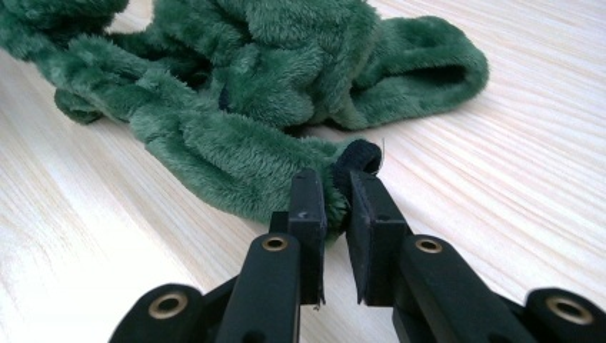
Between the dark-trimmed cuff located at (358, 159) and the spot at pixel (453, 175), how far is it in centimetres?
10.5
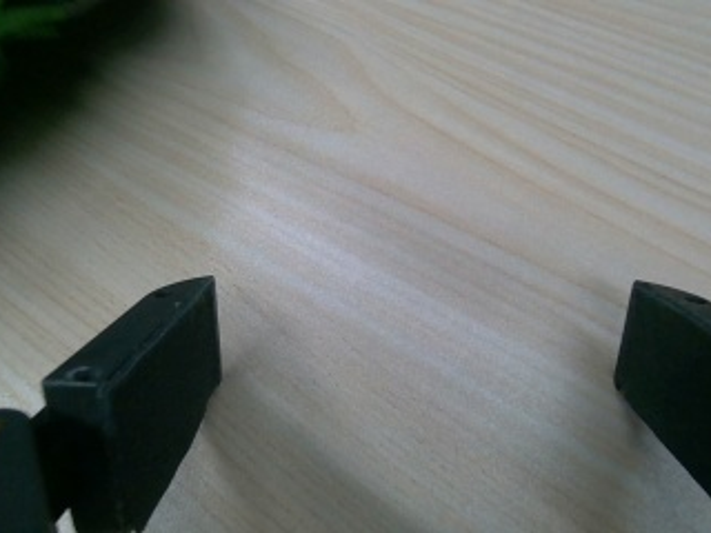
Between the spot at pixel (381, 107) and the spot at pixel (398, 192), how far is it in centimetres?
3.1
